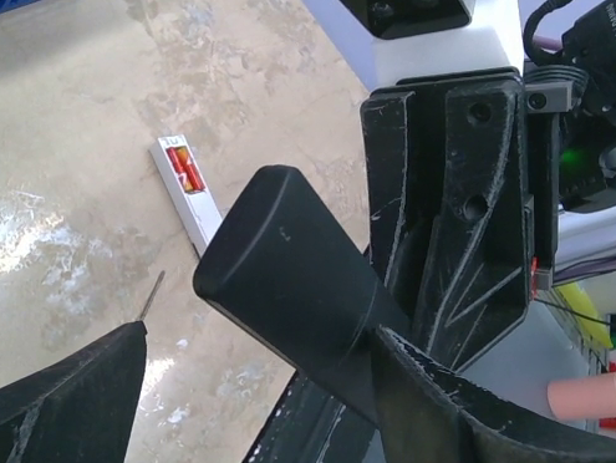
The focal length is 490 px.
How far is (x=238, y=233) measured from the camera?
109 millimetres

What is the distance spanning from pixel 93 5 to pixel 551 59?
1.383 feet

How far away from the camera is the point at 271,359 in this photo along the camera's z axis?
465mm

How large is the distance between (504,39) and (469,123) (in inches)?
1.45

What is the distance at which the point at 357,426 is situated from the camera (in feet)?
1.629

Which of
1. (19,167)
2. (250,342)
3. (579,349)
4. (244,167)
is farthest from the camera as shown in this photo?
(579,349)

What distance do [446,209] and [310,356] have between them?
8.3cm

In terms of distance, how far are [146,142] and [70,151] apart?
0.244ft

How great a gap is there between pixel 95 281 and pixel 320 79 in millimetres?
449

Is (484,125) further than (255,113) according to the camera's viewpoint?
No

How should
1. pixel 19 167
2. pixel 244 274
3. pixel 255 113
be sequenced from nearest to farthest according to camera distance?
pixel 244 274
pixel 19 167
pixel 255 113

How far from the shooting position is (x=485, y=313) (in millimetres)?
205

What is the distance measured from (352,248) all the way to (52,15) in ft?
1.425

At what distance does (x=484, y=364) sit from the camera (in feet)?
2.314

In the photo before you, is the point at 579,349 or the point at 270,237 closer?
the point at 270,237

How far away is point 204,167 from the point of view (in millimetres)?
492

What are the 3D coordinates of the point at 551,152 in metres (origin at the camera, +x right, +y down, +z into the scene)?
(0.094, -0.030, 0.192)

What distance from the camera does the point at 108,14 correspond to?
0.479 m

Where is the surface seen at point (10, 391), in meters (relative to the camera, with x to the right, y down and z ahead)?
(-0.056, 0.030, 0.087)

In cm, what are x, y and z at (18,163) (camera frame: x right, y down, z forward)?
(-22.5, -5.3, 36.6)

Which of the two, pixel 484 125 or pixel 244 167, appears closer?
pixel 484 125

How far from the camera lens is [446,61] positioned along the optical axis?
0.653 feet

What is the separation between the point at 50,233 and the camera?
36.4 centimetres
